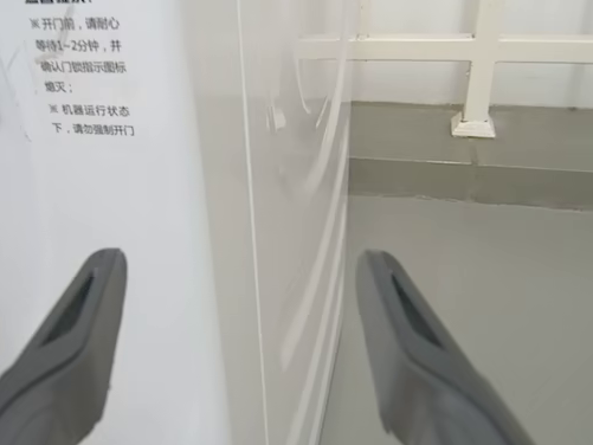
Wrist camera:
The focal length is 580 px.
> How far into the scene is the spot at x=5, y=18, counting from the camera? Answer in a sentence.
In camera coordinates, the spot at x=5, y=18 has a depth of 15.9 cm.
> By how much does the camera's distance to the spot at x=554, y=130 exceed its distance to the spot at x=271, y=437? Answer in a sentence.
The camera's distance to the spot at x=554, y=130 is greater than its distance to the spot at x=271, y=437 by 74.9 cm.
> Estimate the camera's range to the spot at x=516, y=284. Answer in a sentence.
The estimated depth of the spot at x=516, y=284 from the camera is 85.3 cm.
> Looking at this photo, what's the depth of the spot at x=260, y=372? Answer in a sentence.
From the viewpoint of this photo, the spot at x=260, y=372 is 29.1 cm away.
